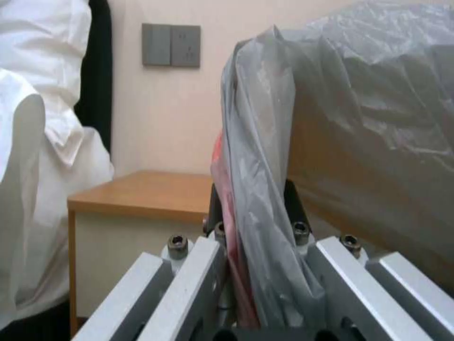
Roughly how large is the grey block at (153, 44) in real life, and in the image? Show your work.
Actual span ≈ 8.4 cm
Edge pixels: (142, 44), (170, 44)
Apparent span = 170 − 142 = 28 px
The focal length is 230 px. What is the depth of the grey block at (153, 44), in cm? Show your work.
Distance = focal length × actual span ÷ apparent span = 230 × 8.4 ÷ 28 = 69.0 cm
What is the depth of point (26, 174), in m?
0.205
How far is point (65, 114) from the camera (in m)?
0.514
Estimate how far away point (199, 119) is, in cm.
69.4
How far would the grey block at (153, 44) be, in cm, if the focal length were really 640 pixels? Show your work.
Distance = focal length × actual span ÷ apparent span = 640 × 8.4 ÷ 28 = 192.0 cm
